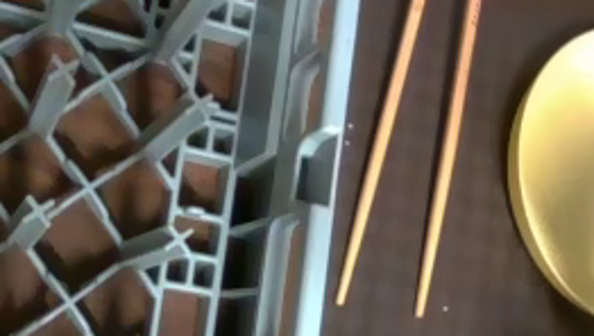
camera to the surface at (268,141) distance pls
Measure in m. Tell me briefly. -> Relative to the camera, the surface at (268,141) sits at a depth of 0.347 meters.
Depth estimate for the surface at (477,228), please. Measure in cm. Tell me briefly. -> Measured from the camera, the surface at (477,228) is 44.3 centimeters away.
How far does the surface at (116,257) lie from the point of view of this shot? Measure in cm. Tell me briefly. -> Along the camera's viewing axis, the surface at (116,257) is 34.4 centimeters out.
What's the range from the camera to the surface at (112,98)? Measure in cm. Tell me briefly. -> The surface at (112,98) sits 35.2 centimeters from the camera.
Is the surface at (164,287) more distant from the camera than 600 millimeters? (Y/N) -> N
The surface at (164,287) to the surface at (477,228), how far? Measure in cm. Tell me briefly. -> The Euclidean distance from the surface at (164,287) to the surface at (477,228) measures 19.1 centimeters.
